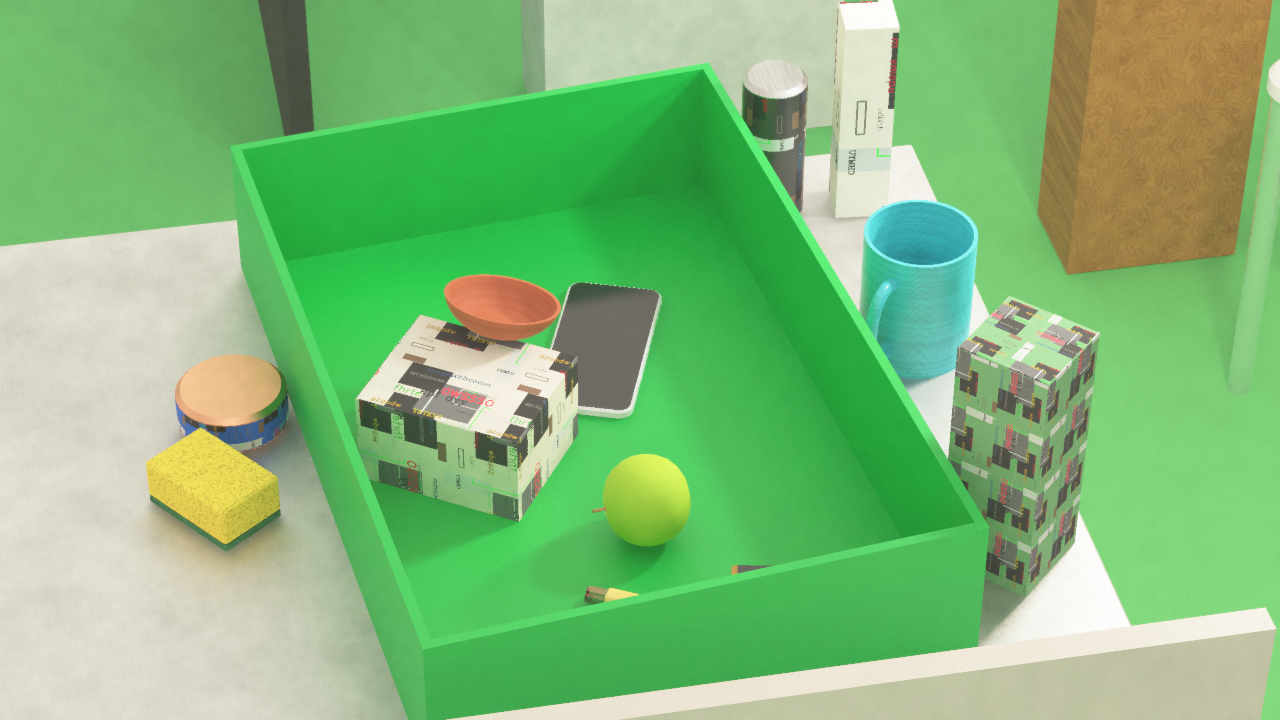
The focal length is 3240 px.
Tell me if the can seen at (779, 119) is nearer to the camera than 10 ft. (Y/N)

Y

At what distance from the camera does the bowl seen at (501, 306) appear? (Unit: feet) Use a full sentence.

Relative to the camera, the bowl seen at (501, 306) sits at a depth of 8.1 ft.

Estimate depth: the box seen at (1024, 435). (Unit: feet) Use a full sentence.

The depth at the box seen at (1024, 435) is 7.4 ft.

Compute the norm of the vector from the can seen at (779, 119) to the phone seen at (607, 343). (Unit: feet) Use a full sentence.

The distance separating the can seen at (779, 119) and the phone seen at (607, 343) is roughly 0.8 ft.

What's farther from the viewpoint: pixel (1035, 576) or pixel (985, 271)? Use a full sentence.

Out of pixel (1035, 576) and pixel (985, 271), the one further from the camera is pixel (985, 271).

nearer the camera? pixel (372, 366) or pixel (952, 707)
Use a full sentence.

From the camera's viewpoint, the closer of pixel (372, 366) and pixel (952, 707) is pixel (952, 707).

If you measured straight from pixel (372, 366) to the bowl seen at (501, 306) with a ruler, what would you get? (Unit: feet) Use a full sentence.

From pixel (372, 366) to the bowl seen at (501, 306) it is 0.4 ft.

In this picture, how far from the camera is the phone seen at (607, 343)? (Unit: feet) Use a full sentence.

From the viewpoint of this photo, the phone seen at (607, 343) is 8.4 ft away.

